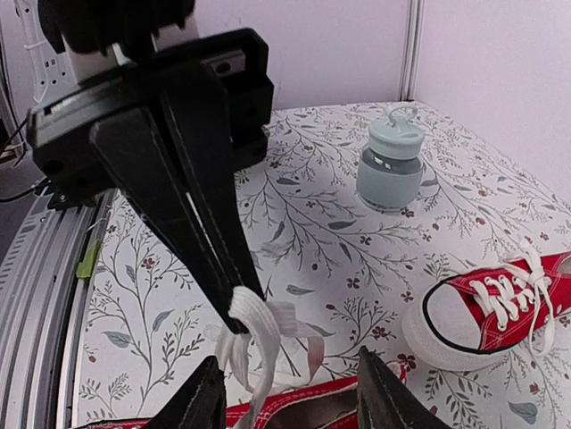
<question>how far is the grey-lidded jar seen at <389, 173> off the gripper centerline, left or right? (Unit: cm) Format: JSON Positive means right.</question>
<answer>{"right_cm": 11.5}</answer>
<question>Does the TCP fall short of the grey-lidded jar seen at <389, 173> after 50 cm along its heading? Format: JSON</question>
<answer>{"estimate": false}</answer>
